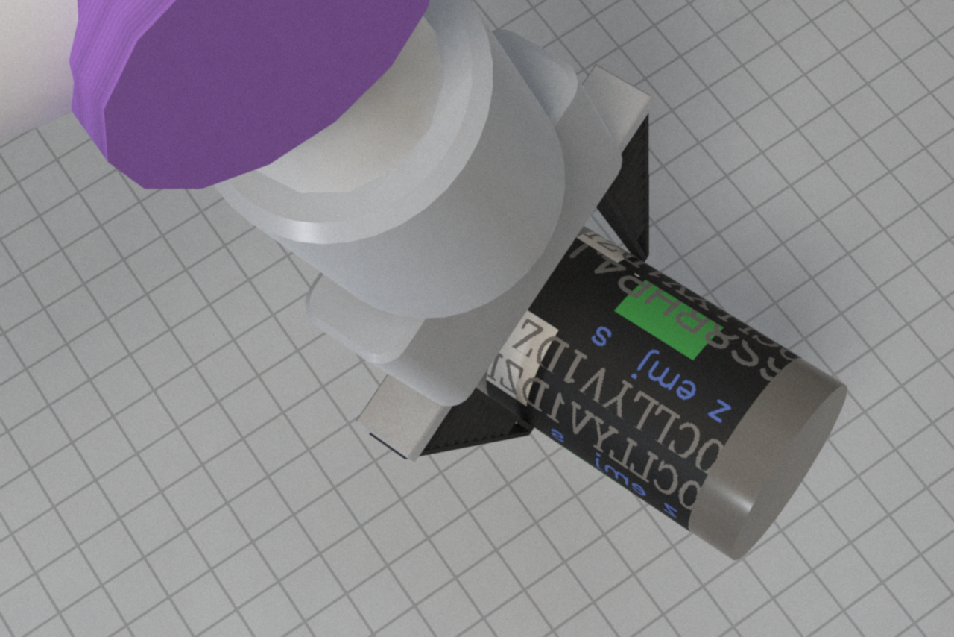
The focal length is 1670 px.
In camera coordinates, the bottle @ (665, 394) has a depth of 18.5 in.
The range from the camera to the spot at (633, 293) is 19.1 in.
A string stretched from the spot at (532, 232) to the bottle @ (665, 394) would measure 5.6 in.
